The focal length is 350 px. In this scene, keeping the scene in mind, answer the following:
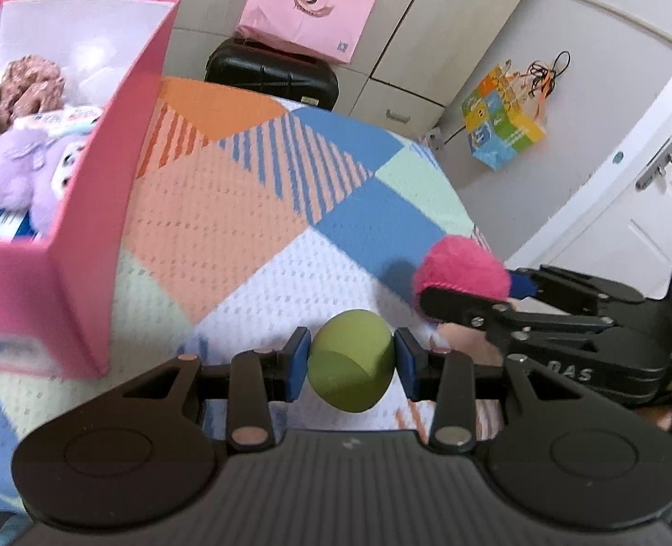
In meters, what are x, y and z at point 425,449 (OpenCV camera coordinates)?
(0.017, 0.034, 0.059)

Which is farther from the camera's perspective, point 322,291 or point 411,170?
point 411,170

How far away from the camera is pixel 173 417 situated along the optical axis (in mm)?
65

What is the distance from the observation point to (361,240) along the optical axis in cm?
27.8

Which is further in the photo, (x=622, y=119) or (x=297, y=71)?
(x=297, y=71)

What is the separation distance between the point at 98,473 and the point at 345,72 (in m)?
1.158

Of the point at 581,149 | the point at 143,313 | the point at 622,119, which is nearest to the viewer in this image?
the point at 143,313

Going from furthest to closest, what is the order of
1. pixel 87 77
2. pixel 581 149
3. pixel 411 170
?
pixel 581 149 → pixel 411 170 → pixel 87 77

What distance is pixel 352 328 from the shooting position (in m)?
0.140

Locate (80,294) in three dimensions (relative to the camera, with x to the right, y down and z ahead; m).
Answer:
(-0.086, 0.008, 0.094)

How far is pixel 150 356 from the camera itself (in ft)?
0.521

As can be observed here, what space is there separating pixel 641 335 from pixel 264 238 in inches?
9.55

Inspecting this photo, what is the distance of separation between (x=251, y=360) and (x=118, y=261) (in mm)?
136

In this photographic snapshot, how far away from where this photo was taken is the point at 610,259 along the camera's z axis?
0.854m

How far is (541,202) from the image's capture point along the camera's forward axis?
764 millimetres

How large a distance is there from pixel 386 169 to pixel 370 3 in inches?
27.07

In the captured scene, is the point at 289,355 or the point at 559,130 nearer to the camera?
the point at 289,355

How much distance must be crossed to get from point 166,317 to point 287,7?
2.774 ft

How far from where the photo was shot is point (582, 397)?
0.211ft

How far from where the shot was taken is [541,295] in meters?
0.216

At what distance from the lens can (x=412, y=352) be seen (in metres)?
0.118

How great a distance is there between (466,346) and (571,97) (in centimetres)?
83.6

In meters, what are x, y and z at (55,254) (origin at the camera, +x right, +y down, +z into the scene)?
(-0.071, -0.004, 0.066)
